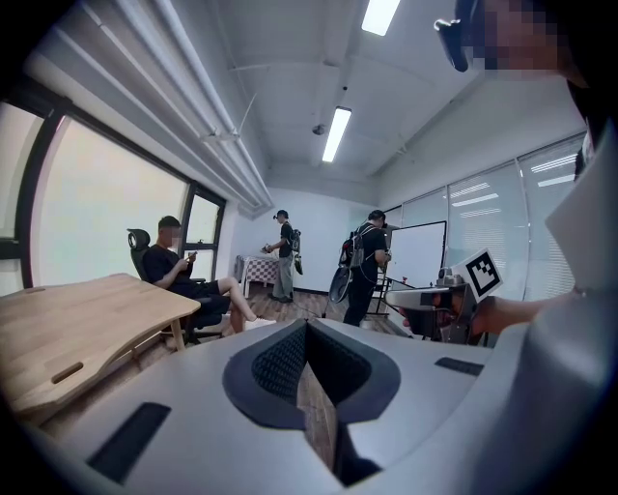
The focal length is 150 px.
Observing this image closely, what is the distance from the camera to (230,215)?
8.093 feet

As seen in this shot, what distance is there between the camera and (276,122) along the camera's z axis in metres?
2.034

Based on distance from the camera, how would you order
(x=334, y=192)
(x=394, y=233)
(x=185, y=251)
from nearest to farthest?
(x=185, y=251) → (x=394, y=233) → (x=334, y=192)

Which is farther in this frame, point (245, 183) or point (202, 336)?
point (245, 183)

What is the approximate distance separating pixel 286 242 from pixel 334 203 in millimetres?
1716

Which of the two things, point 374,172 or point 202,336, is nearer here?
point 202,336

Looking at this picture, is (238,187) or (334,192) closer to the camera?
(238,187)

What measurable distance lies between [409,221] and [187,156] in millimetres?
3342

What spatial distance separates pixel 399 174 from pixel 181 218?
3.970 meters

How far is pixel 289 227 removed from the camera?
2611 mm

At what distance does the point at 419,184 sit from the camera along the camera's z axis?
2.059 metres

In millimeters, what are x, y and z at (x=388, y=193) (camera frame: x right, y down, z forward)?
(1971, -1294, 3112)

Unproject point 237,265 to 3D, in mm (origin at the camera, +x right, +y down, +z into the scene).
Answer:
(-1460, 373, 2886)

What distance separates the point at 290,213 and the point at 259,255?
4.169ft

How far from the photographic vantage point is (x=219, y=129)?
35.17 inches

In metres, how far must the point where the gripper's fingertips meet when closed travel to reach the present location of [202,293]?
1.307

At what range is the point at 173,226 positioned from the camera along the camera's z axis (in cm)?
93.7

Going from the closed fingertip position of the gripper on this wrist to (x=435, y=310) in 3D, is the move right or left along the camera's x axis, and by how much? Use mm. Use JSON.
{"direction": "right", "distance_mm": 187}

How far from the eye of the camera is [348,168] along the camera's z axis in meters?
3.420

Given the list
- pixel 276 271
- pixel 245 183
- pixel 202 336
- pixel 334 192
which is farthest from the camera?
pixel 334 192

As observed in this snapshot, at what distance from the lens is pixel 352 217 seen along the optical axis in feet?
11.604

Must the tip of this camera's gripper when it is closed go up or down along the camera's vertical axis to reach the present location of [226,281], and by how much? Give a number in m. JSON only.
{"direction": "down", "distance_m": 0.259}

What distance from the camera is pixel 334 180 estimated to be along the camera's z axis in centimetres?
348.8

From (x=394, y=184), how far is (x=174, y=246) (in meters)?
3.909

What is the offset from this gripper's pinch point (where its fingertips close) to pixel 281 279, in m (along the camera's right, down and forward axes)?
(-0.499, 0.579, 2.686)

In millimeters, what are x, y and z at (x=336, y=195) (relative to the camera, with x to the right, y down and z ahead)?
(754, -1307, 3504)

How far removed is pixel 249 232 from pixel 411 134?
3860mm
